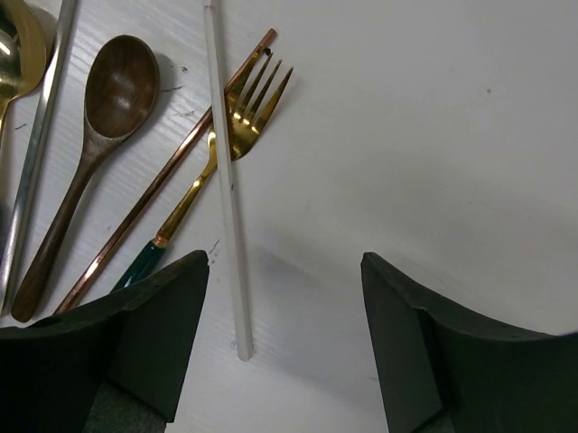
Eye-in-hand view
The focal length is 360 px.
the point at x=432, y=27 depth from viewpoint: 17.8 centimetres
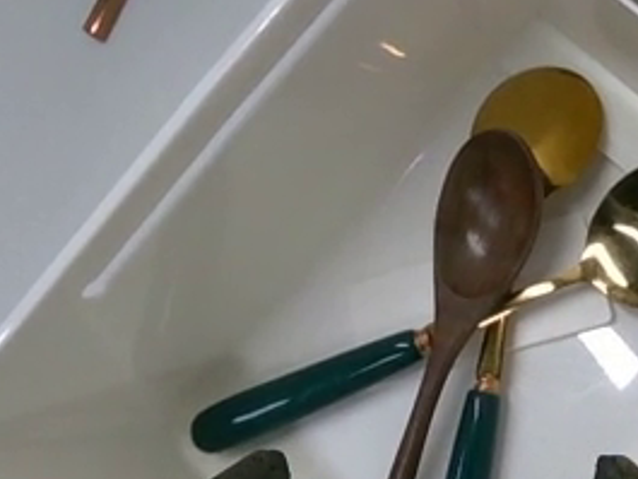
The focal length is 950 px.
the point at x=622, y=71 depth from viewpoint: 27.2 centimetres
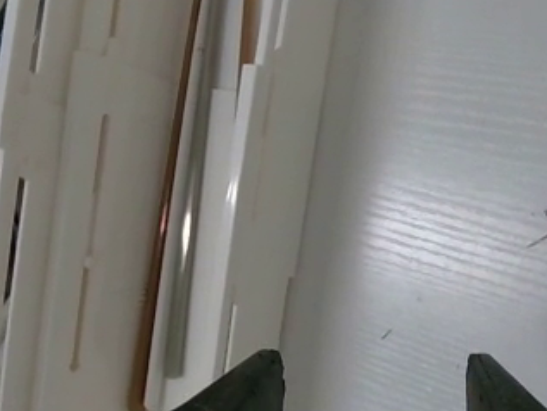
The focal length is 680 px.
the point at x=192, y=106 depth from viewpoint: 35.6 centimetres
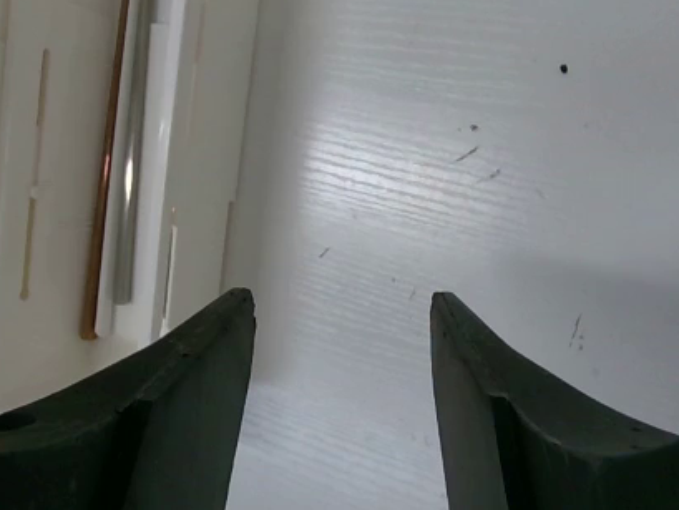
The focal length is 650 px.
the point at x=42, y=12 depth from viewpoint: 29.8 centimetres
